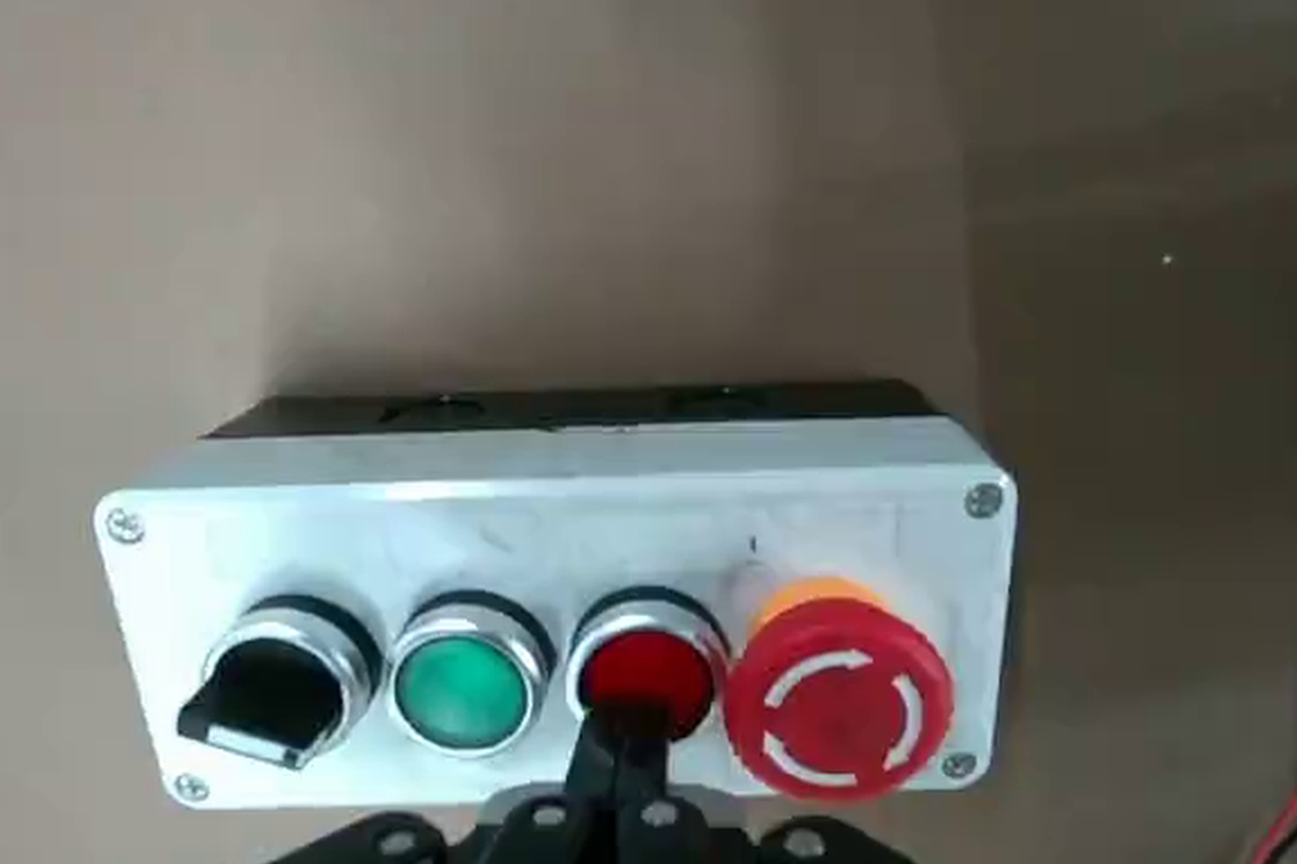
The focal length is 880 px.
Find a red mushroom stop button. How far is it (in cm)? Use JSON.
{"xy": [837, 693], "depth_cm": 14.5}
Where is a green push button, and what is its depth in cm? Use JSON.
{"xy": [472, 689], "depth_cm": 15.8}
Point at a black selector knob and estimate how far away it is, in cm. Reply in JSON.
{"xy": [278, 689], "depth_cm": 15.4}
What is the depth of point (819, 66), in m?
0.19
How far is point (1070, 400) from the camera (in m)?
0.22
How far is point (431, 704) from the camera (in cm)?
15.8
